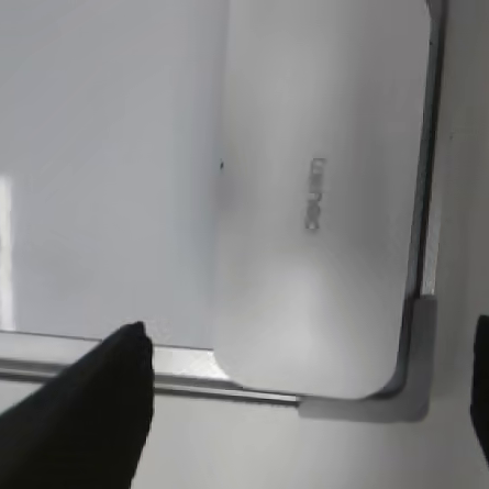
To touch the eraser at column 320, row 199, the robot must shift its gripper 5 mm to the right, 12 mm up and 70 mm forward.
